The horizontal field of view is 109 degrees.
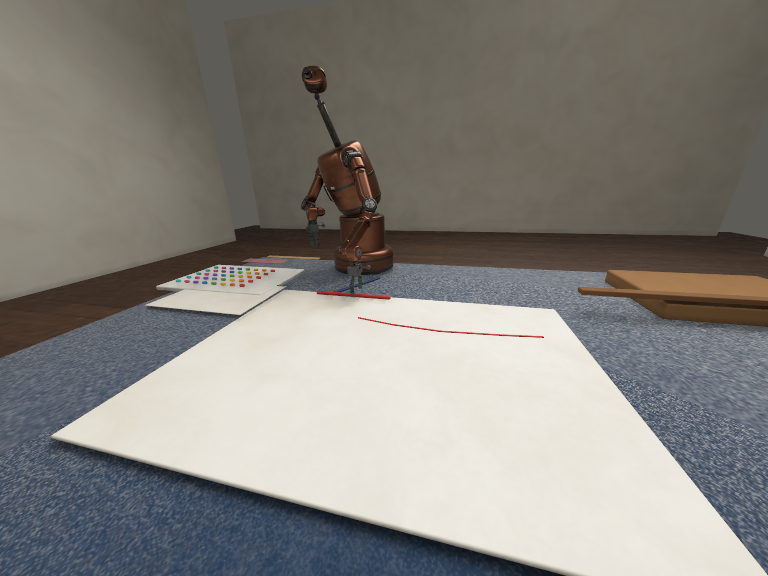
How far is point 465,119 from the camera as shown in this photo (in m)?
3.740

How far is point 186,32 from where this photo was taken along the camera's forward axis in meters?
3.023

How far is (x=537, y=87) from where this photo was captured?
3.445 meters

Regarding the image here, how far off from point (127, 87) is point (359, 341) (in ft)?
10.927

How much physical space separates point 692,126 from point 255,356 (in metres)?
5.187

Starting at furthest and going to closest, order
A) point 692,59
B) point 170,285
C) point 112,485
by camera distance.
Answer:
point 692,59, point 170,285, point 112,485

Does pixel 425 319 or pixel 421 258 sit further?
pixel 421 258

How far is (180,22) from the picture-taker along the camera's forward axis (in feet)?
9.686

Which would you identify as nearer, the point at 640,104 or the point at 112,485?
the point at 112,485

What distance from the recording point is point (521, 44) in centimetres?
333.9

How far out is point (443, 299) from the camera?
68.87 inches

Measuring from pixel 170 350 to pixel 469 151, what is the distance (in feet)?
13.330

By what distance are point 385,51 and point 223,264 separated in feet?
11.509

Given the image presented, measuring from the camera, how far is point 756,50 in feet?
9.579

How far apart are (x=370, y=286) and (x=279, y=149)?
3.720 meters

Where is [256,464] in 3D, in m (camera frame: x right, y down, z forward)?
(-0.329, 0.455, 0.703)

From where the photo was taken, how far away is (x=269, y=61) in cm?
405.5

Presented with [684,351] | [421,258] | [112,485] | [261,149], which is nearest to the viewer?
[112,485]

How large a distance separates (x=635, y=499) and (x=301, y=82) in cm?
524.1

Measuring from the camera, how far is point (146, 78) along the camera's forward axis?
2.667 meters

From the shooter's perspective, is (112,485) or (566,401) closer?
(112,485)

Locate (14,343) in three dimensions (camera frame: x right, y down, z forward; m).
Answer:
(-1.839, 0.276, 1.358)

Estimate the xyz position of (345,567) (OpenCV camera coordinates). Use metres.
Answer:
(-0.075, 0.543, 0.530)
